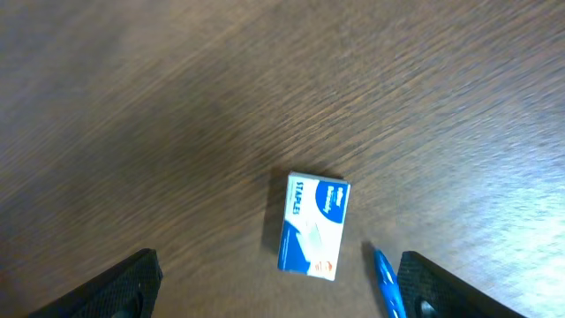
dist the spot at [329, 16] to the spot at [317, 98] in mm?
About 41 mm apart.
Camera-to-spot at [454, 67] range in mm?
Looks like 139 mm.
Guess how far the spot at [329, 16] is from the lens. Measure in mm.
That's 144 mm.
Under 67 mm from the camera, the spot at [479, 80]?
Nope.
What is the depth value of the spot at [317, 98] in mm?
150 mm from the camera.
